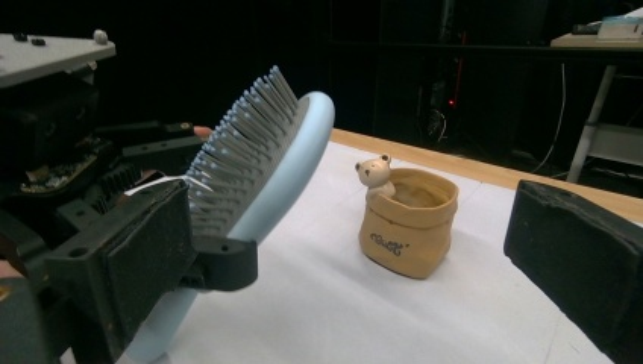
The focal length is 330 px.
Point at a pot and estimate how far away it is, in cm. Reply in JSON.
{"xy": [408, 220], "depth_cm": 26.6}
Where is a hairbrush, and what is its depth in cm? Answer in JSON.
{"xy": [266, 163], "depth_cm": 13.3}
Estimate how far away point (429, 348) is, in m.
0.24
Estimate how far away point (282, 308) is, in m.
0.28
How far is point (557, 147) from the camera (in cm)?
149.1
